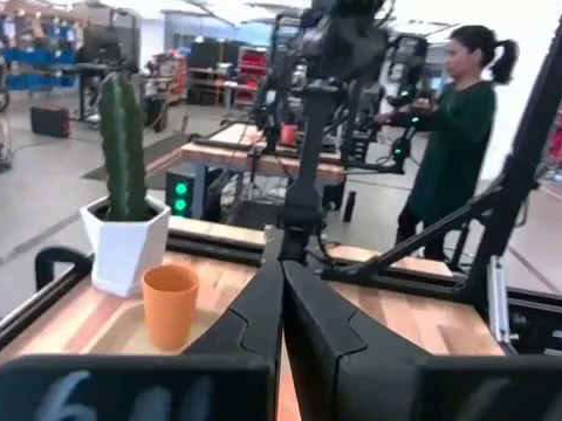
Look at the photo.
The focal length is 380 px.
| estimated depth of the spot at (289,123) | 1.9 metres |
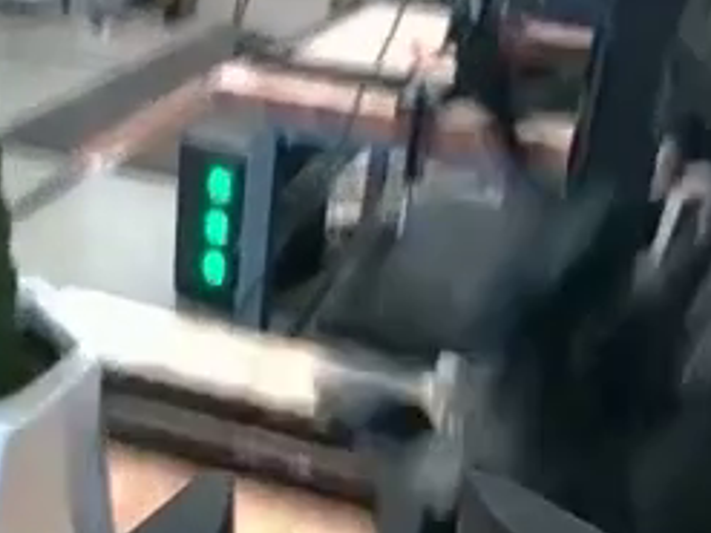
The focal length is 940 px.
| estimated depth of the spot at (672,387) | 0.2 metres |
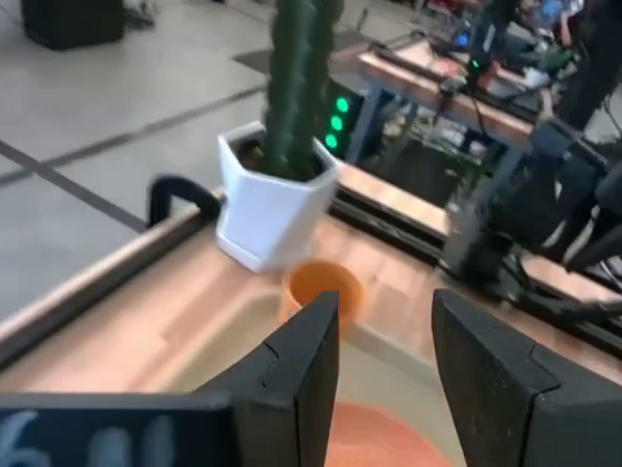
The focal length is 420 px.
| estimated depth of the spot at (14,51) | 2.8 metres |
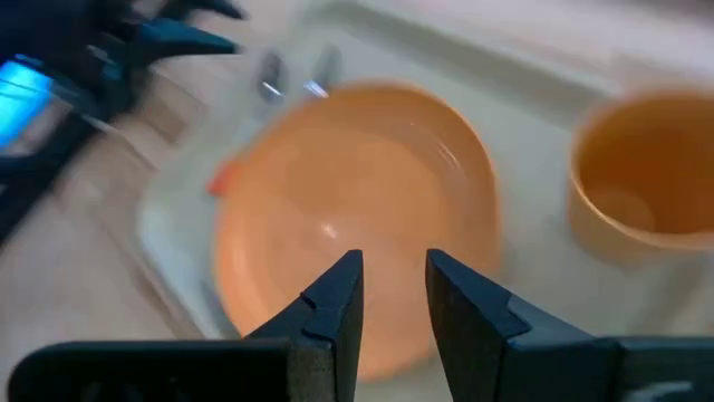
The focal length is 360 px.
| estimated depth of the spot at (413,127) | 0.3 metres |
